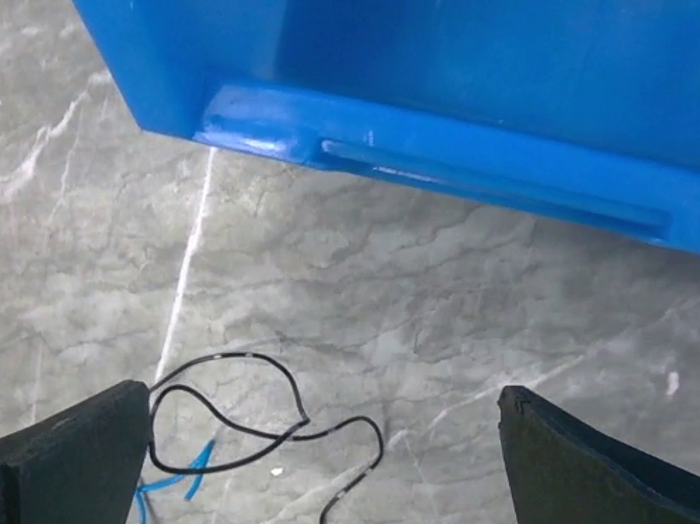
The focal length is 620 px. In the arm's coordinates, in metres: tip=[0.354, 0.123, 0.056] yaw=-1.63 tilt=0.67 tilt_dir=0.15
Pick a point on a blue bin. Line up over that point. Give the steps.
Blue bin: pixel (697, 119)
Where the gripper would land: (352, 347)
Error right in the image ≈ 0.095 m
Error up in the image ≈ 0.068 m
Image right, in the arm's axes = (cos(yaw), sin(yaw)) = (cos(-1.63), sin(-1.63)) = (-0.059, -0.998)
Image up, in the arm's axes = (-sin(yaw), cos(yaw)) = (0.998, -0.059)
Move = error right × image right + error up × image up = 0.095 × (-0.059, -0.998) + 0.068 × (0.998, -0.059) = (0.062, -0.099) m
Goal = tip + move = (0.354, 0.123) + (0.062, -0.099) = (0.416, 0.024) m
Length of the move = √(0.062² + (-0.099)²) = 0.117 m
Lined up before the move (within 0.02 m)? 0.117 ≥ 0.02, so no
